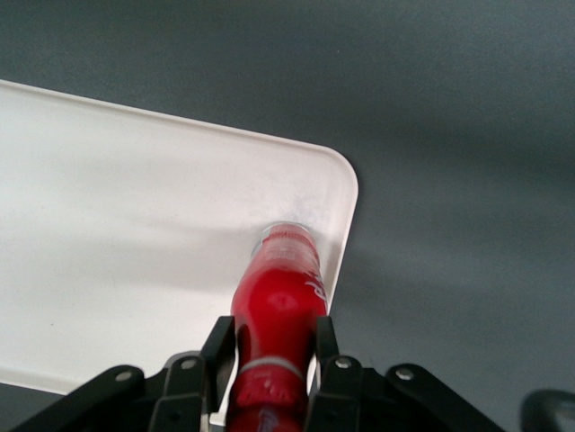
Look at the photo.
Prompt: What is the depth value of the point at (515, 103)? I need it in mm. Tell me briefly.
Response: About 271 millimeters.

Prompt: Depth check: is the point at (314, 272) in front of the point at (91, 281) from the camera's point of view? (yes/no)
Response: Yes.

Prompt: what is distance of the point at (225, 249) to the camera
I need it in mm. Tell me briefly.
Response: 299 millimeters or so.

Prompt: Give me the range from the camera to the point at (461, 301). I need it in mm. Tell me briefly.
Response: About 305 millimeters from the camera.

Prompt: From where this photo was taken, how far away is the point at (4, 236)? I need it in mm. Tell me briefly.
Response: Maybe 300 millimeters.

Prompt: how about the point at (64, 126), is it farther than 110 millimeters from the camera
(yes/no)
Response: Yes.

